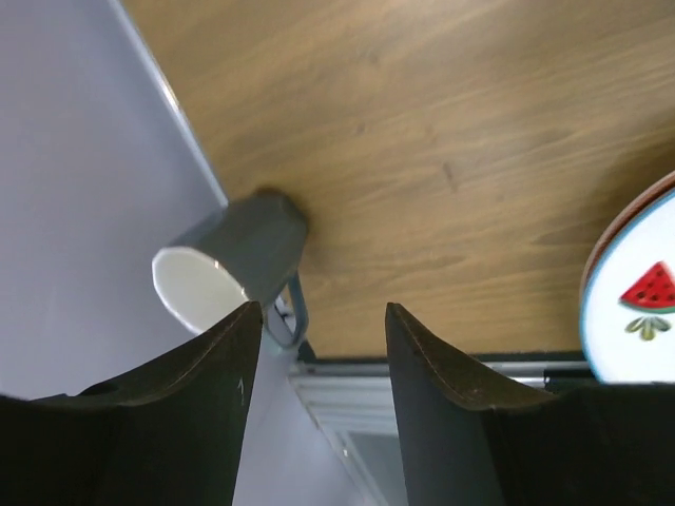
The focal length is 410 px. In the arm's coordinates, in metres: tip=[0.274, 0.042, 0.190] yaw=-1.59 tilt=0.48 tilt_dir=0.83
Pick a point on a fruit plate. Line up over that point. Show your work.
Fruit plate: at (629, 294)
Going straight down, the gripper lands at: (423, 157)
Error right in the picture ≈ 0.140 m
Error up in the picture ≈ -0.058 m
Picture right, in the arm's axes = (cos(yaw), sin(yaw)) = (cos(-1.59), sin(-1.59)) = (-0.019, -1.000)
Picture up, in the arm's axes = (-sin(yaw), cos(yaw)) = (1.000, -0.019)
Move = error right × picture right + error up × picture up = 0.140 × (-0.019, -1.000) + (-0.058) × (1.000, -0.019) = (-0.061, -0.139) m
New position = tip + move = (0.274, 0.042) + (-0.061, -0.139) = (0.213, -0.097) m
Distance to move = √((-0.061)² + (-0.139)²) = 0.152 m
Lined up to begin with (within 0.02 m)? 0.152 ≥ 0.02, so no
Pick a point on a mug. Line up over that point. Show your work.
Mug: at (239, 257)
Going straight down, the gripper lands at: (423, 157)
Error right in the picture ≈ -0.098 m
Error up in the picture ≈ -0.050 m
Picture right, in the arm's axes = (cos(yaw), sin(yaw)) = (cos(-1.59), sin(-1.59)) = (-0.019, -1.000)
Picture up, in the arm's axes = (-sin(yaw), cos(yaw)) = (1.000, -0.019)
Move = error right × picture right + error up × picture up = -0.098 × (-0.019, -1.000) + (-0.050) × (1.000, -0.019) = (-0.048, 0.099) m
New position = tip + move = (0.274, 0.042) + (-0.048, 0.099) = (0.226, 0.141) m
Distance to move = √((-0.048)² + 0.099²) = 0.110 m
Lined up to begin with (within 0.02 m)? 0.110 ≥ 0.02, so no
